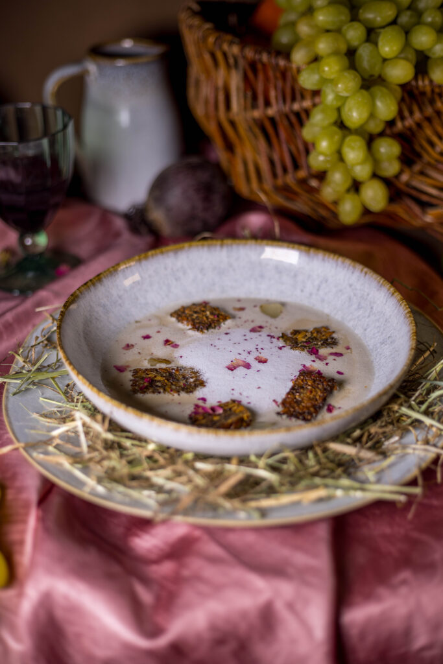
In camera coordinates, the white speckled bowl located at column 222, row 282 has a depth of 72.3 cm.
Comparing the beetroot and the bowl rim located at column 237, row 432, the more distant object is the beetroot.
Seen from the camera, the pitcher handle lies at a depth of 86.2 cm.
Taking point column 313, row 532 as the reference, point column 152, row 320 is farther away by 13.7 cm.
